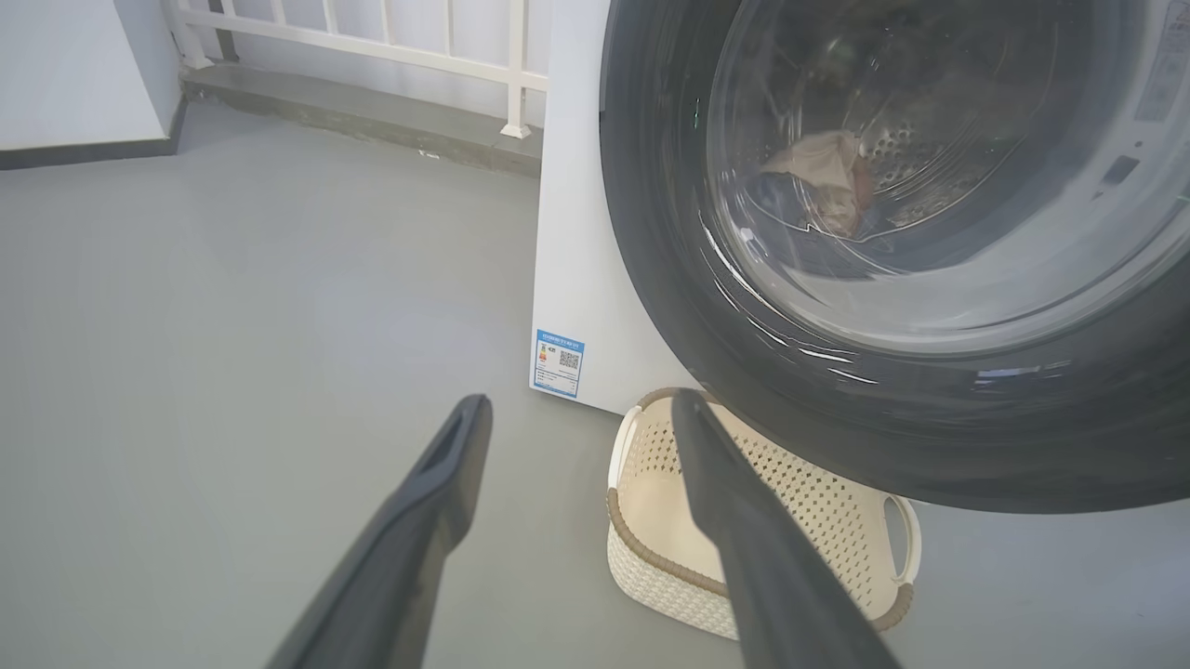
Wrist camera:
> Can you tell how far the blue energy sticker at (560,351) is from the camera?
A. 108.9 cm B. 17.6 cm C. 32.3 cm D. 59.3 cm
D. 59.3 cm
> Before I do anything, I need to know how wide the blue energy sticker at (560,351) is.
A. 3.7 cm B. 6.2 cm
B. 6.2 cm
> Tell me the distance from the viewpoint to the white railing.
A. 112.7 cm B. 298.2 cm C. 485.1 cm D. 183.3 cm
A. 112.7 cm
> depth of the basket
A. 101.0 cm B. 50.9 cm
B. 50.9 cm
